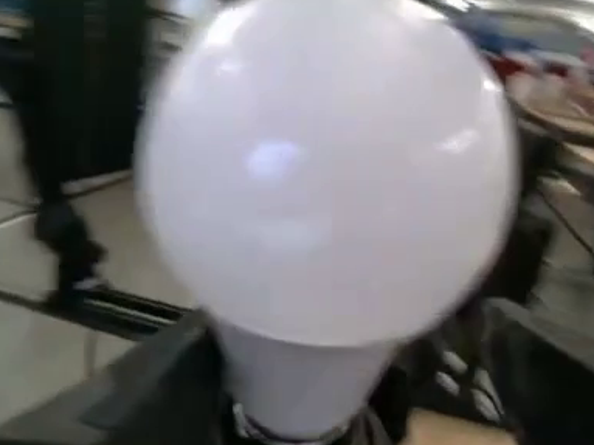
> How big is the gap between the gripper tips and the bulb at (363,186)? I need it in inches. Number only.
1.8
